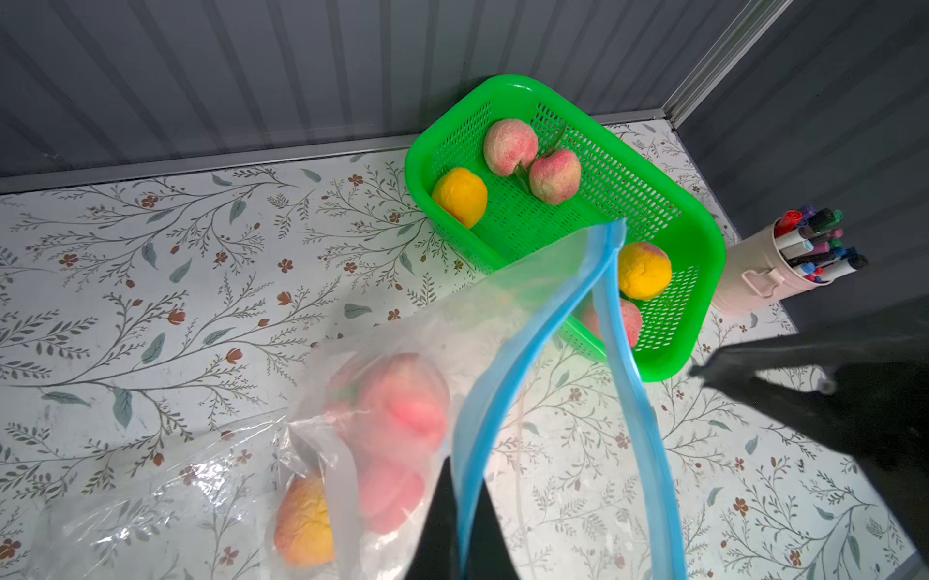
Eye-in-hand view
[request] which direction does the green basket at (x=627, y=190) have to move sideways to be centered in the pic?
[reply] Left.
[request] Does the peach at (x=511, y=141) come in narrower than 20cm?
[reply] Yep.
